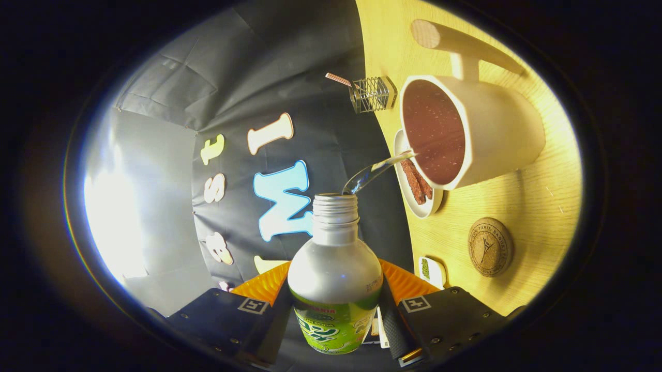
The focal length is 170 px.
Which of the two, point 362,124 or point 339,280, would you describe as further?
point 362,124

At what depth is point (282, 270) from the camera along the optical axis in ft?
0.371

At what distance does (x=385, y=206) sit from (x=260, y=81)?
3.058ft

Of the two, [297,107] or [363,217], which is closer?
[363,217]

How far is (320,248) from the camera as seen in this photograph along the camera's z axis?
98mm

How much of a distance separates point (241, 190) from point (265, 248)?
1.115 feet

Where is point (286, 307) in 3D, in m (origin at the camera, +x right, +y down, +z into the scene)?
(-0.033, 0.089, 0.085)

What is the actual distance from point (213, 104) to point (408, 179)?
119.6cm

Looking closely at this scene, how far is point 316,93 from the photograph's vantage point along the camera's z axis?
26.57 inches

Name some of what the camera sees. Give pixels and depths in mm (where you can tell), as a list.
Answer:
- silver bottle [335, 268]: 88 mm
- white cup [497, 135]
- wooden table [517, 206]
- wire holder [372, 94]
- clear stream [377, 171]
- small white dish [433, 270]: 230 mm

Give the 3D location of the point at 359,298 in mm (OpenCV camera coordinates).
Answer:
(14, 73, 82)

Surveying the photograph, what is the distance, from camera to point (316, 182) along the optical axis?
63.7cm

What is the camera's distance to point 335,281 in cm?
8.4

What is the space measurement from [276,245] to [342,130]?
1.995 ft

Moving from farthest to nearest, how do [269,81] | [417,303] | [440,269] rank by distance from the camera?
[269,81] → [440,269] → [417,303]

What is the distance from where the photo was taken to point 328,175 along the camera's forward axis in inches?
24.64

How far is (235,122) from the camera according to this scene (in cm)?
81.5

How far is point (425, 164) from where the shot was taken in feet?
0.278
